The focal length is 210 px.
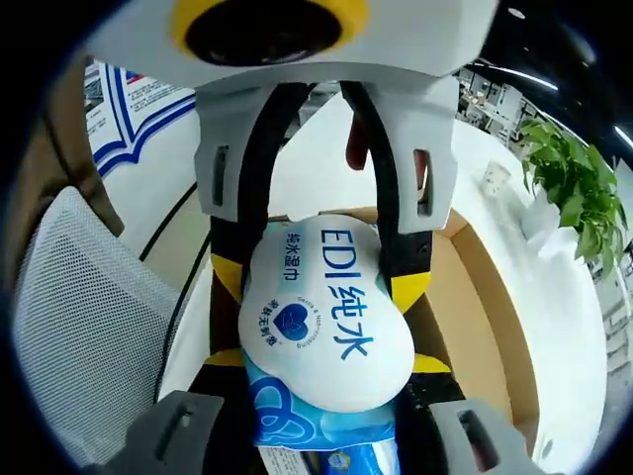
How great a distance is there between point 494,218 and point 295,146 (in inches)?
19.33

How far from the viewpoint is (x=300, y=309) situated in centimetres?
8.3

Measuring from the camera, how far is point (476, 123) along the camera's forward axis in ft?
10.770

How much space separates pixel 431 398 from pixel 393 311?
0.042m

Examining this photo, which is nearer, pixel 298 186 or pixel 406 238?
pixel 406 238

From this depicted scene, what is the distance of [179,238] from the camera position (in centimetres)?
127.0

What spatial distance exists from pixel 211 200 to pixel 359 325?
0.083 m

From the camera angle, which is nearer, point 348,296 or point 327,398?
point 327,398

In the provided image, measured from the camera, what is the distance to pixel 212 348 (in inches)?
4.34

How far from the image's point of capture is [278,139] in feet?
0.250

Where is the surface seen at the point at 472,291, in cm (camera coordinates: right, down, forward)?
(18.4, 4.6, 21.6)

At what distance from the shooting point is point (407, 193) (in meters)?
0.068

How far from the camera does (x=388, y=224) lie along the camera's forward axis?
0.080 metres

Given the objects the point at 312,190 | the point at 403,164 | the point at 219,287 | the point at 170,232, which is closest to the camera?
the point at 403,164

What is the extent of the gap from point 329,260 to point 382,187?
4.3 centimetres

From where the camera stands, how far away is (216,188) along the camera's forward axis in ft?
0.257

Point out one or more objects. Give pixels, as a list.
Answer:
- green plant (569, 188)

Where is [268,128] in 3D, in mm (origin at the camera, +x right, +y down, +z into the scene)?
(-22, -48, 66)
